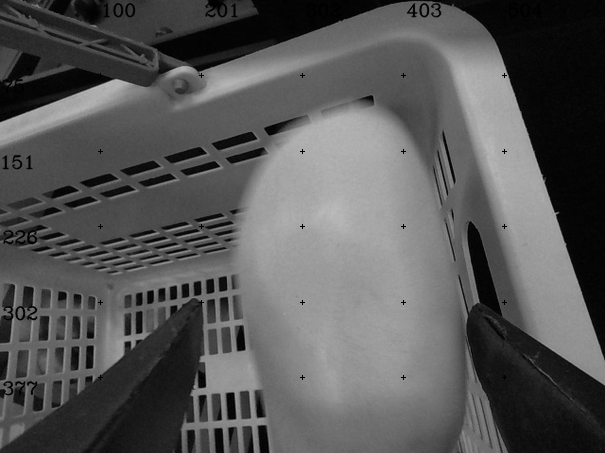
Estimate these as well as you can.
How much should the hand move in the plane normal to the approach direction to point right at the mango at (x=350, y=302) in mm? 3 right, then 10 up
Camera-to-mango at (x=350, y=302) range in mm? 90
